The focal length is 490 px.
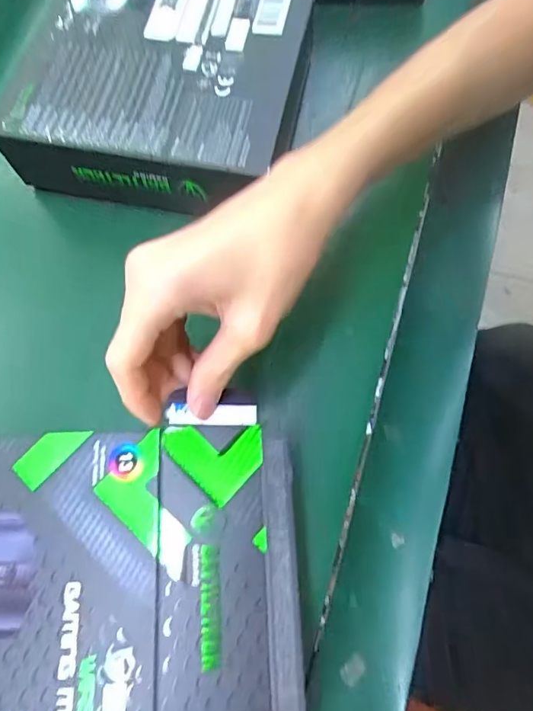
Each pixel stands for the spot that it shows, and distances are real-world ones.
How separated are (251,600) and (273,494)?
50 millimetres

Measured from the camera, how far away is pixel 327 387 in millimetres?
348

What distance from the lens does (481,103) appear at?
0.991 feet

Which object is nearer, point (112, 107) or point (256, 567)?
point (256, 567)

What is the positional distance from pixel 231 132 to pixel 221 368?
0.504 feet

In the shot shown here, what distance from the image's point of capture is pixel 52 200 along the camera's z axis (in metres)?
0.346

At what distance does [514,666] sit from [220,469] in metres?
0.303

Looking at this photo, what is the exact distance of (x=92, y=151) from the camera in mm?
299

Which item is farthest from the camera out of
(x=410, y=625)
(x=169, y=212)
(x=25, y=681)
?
(x=169, y=212)

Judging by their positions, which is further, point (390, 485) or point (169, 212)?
point (169, 212)

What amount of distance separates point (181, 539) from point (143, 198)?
22.1 centimetres

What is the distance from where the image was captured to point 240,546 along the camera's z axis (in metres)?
0.245

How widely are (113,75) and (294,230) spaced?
0.191 m

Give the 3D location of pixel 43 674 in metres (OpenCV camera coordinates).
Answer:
(-0.101, 0.145, 0.222)

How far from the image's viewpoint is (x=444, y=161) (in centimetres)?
34.9

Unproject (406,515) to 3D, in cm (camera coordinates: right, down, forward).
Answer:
(8.2, 9.4, 29.1)

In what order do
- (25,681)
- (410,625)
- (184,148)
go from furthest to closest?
(184,148), (410,625), (25,681)

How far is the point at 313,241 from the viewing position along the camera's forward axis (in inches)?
9.11

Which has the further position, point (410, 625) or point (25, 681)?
point (410, 625)

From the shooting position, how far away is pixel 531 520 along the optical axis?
1.319 feet

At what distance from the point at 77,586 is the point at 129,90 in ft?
0.968

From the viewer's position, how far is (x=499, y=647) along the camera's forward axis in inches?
15.23

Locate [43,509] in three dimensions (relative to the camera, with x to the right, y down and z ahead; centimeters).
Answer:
(-11.1, 7.7, 24.2)
